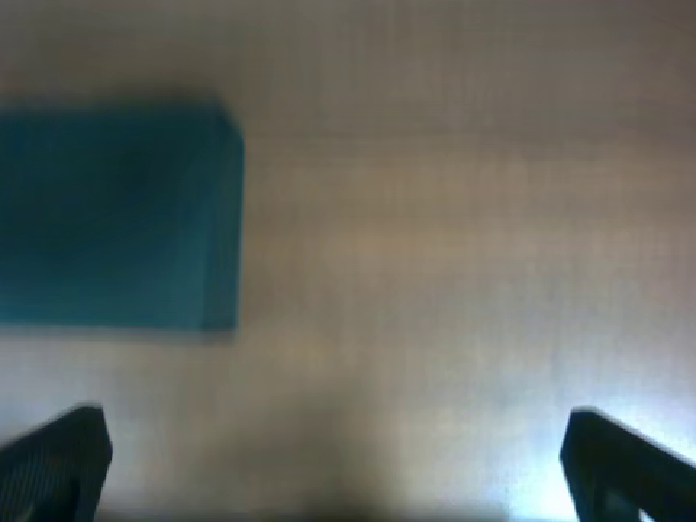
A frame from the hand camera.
Which of the surface at (x=193, y=251) or the surface at (x=347, y=427) is the shorter distance from the camera? Answer in a sentence.
Of the surface at (x=193, y=251) and the surface at (x=347, y=427), the shallower in depth is the surface at (x=193, y=251).
I'd like the distance from the camera to the surface at (x=361, y=79). A rough figure will do. Answer in a sentence.
The depth of the surface at (x=361, y=79) is 44 centimetres.
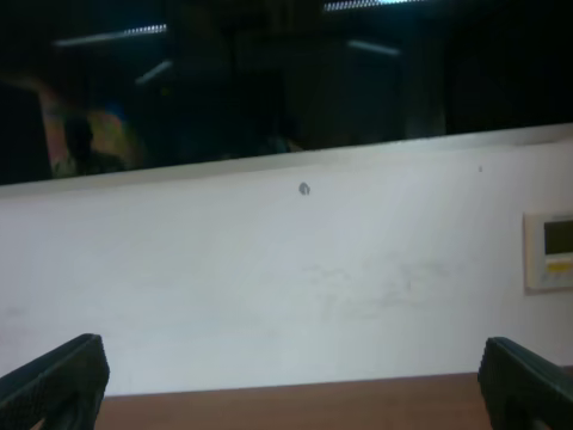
I'd like the distance from the camera to the surface at (x=265, y=250). A rough figure will do. Answer in a sentence.
The depth of the surface at (x=265, y=250) is 65 centimetres.
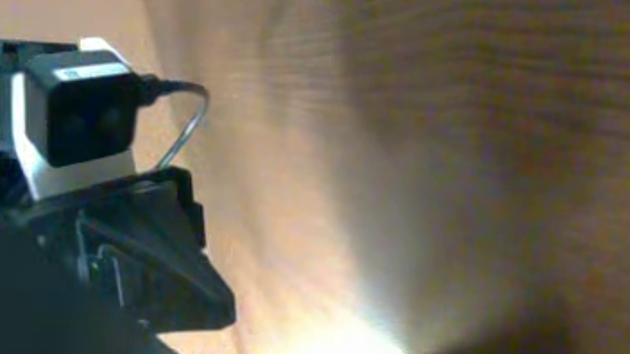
I'd like the distance from the camera to the surface at (x=135, y=217). A rough figure will do. Answer in a sentence.
The depth of the surface at (x=135, y=217) is 26 centimetres.
